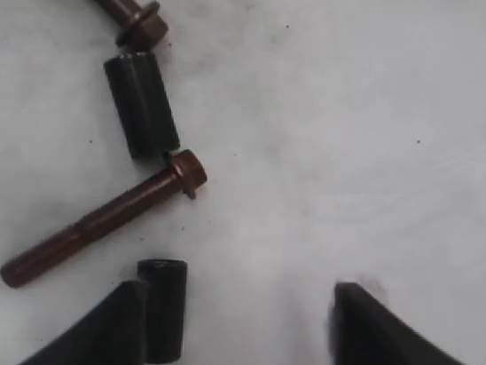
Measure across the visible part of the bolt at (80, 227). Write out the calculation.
Actual span ≈ 7.3 cm
Edges: (1, 268), (201, 166)
Span in pixels = √((201 - 1)² + (268 - 166)²) = 225 px
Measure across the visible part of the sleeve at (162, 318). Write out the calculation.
Actual span ≈ 3.6 cm
Edges: (162, 259), (162, 363)
Span in pixels = 363 - 259 = 104 px
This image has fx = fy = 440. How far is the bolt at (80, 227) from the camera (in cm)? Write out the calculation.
Depth = focal length × actual span / span in pixels = 440 × 7.3 / 225 = 14.3 cm
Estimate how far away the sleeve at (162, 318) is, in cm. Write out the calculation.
Depth = focal length × actual span / span in pixels = 440 × 3.6 / 104 = 15.2 cm
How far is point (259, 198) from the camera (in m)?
0.18
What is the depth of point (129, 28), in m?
0.14
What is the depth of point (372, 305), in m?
0.10
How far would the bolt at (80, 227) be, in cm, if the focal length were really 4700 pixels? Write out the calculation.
Depth = focal length × actual span / span in pixels = 4700 × 7.3 / 225 = 152.5 cm
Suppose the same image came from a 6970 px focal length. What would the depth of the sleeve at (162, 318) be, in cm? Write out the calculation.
Depth = focal length × actual span / span in pixels = 6970 × 3.6 / 104 = 241.3 cm
